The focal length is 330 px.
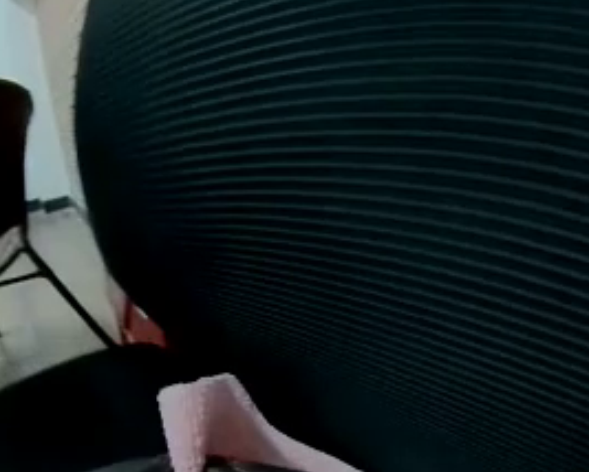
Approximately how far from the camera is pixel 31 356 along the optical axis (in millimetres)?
738

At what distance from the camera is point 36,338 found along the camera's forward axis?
80.7 cm

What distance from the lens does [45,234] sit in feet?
5.615

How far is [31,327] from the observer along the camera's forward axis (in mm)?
855

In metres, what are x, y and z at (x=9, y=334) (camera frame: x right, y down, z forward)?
(-0.933, 0.314, 0.806)

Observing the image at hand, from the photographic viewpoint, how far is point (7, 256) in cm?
49.6

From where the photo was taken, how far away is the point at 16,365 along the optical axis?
691mm

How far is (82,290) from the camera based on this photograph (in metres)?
1.061

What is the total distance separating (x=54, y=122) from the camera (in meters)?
2.008

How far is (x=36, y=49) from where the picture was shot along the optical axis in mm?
1795
